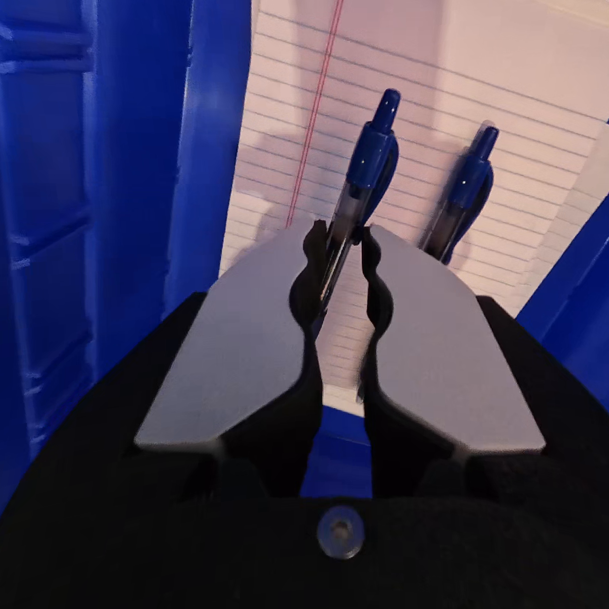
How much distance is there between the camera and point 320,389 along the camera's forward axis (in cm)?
8.8

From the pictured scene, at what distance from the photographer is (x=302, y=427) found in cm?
7.5

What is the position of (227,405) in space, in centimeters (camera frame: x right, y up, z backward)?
(-1.3, -1.7, -7.2)

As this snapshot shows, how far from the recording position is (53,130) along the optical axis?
0.325 ft

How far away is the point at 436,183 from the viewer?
144mm

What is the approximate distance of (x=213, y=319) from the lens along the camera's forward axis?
89mm

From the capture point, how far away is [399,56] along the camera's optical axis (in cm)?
12.3

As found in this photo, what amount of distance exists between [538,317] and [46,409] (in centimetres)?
20.0

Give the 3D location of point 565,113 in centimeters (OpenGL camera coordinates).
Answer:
(9.3, 6.7, -12.3)

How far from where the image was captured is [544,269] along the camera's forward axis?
163 millimetres

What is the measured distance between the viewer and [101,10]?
0.10 metres

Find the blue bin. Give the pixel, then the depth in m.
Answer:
(28, 45), 0.083 m

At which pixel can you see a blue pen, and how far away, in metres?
(361, 176), 0.116 metres

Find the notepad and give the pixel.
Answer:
(458, 75)
